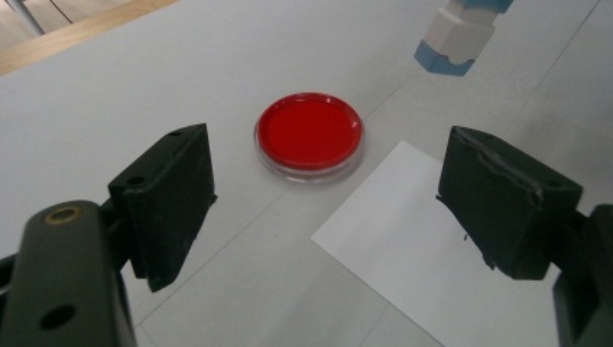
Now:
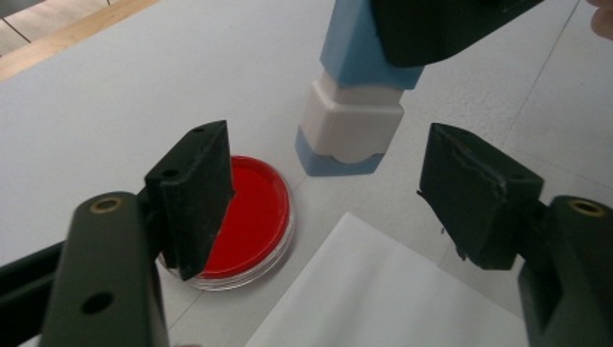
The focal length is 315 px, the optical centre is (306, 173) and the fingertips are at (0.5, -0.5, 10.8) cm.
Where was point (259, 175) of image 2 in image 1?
[332, 108]
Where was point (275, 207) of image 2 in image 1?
[349, 130]
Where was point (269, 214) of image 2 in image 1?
[344, 133]
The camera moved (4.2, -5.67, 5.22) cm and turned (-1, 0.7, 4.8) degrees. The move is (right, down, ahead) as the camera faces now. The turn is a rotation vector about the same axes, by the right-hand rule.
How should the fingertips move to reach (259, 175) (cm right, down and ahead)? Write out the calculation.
Match in image 1: (332, 108)
Lens distortion: small
With the camera's turn undone = (332, 108) rotated by (1, -0.7, -4.8) degrees = (322, 101)
Parallax in y = 101 - 175 = -74 px
Pixels from centre = 101 - 173 = -72 px
Depth = (focal length * move down - pixels from centre * move ahead) / parallax = (315 * (-5.67) - (-72) * 5.22) / (-74) = (-1786.05 - (-375.84)) / (-74) = -1410.21 / (-74) = 19.1 cm
Right of the camera = (x - centre x) * depth / focal length = (259 - 306) * 19.1 / 315 = -2.8 cm
Down from the camera = (y - centre y) * depth / focal length = (175 - 173) * 19.1 / 315 = 0.1 cm
From the fingertips = (right, down, depth) - fingertips = (-2.8, 0.1, 19.1) - (0.5, -0.5, 10.8) = (-3.3, 0.6, 8.3) cm
Between the fingers? no
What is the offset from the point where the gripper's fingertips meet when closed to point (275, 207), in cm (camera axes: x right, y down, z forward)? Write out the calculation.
Match in image 1: (349, 130)
Lens distortion: small
With the camera's turn undone = (349, 130) rotated by (1, -0.7, -4.8) degrees = (341, 121)
Parallax in y = 121 - 207 = -86 px
Pixels from centre = 121 - 173 = -52 px
Depth = (focal length * move down - pixels from centre * move ahead) / parallax = (315 * (-5.67) - (-52) * 5.22) / (-86) = (-1786.05 - (-271.44)) / (-86) = -1514.61 / (-86) = 17.6 cm
Right of the camera = (x - centre x) * depth / focal length = (275 - 306) * 17.6 / 315 = -1.7 cm
Down from the camera = (y - centre y) * depth / focal length = (207 - 173) * 17.6 / 315 = 1.9 cm
From the fingertips = (right, down, depth) - fingertips = (-1.7, 1.9, 17.6) - (0.5, -0.5, 10.8) = (-2.2, 2.4, 6.8) cm
Between the fingers? no
